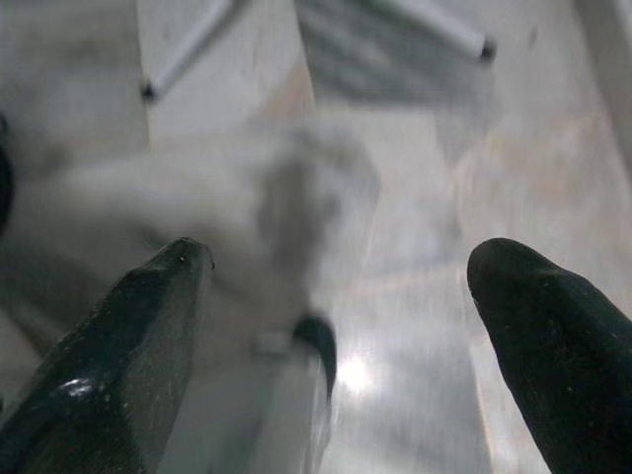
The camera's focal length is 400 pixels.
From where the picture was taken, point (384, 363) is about 61.0 centimetres away.
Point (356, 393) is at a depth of 60.4 centimetres.
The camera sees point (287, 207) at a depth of 65.9 centimetres.
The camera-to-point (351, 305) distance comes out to 62.6 centimetres.
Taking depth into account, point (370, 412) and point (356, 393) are 3.4 centimetres apart.
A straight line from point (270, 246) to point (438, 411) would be 35.8 centimetres long.
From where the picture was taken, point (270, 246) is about 64.8 centimetres away.
